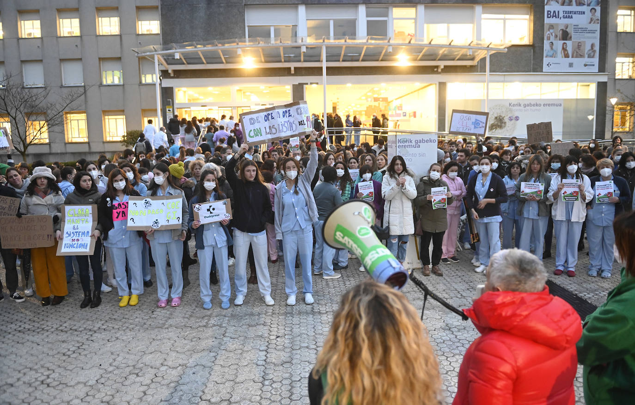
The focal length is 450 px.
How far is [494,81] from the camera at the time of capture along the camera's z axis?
1009 inches

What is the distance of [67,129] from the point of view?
31844mm

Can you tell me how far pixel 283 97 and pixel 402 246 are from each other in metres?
19.4

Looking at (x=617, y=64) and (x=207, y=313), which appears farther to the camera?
(x=617, y=64)

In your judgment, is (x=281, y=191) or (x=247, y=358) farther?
(x=281, y=191)

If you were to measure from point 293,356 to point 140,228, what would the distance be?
3012mm

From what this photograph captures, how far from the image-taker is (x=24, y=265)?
7.37 meters

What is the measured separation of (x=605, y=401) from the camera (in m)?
2.45

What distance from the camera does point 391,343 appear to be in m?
1.78

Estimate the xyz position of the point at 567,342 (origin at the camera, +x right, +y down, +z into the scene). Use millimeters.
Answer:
(1200, 670, 2164)

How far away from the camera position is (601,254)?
25.3 ft

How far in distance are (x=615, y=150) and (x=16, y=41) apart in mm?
35671

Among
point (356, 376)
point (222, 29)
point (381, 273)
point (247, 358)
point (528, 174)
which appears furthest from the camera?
point (222, 29)

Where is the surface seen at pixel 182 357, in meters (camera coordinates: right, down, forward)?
(-1.52, 1.74, 5.08)

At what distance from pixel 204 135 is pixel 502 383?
17901mm

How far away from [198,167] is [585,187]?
268 inches

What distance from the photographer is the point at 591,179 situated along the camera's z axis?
26.1 ft

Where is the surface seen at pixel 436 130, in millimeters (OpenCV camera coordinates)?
(6962, -4188, 26312)

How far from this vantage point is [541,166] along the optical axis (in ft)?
26.2

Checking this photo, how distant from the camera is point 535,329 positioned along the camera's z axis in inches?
83.2

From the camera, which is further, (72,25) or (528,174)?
(72,25)

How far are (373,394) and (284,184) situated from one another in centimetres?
514

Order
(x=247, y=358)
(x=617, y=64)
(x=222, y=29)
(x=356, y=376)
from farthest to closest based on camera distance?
(x=617, y=64), (x=222, y=29), (x=247, y=358), (x=356, y=376)
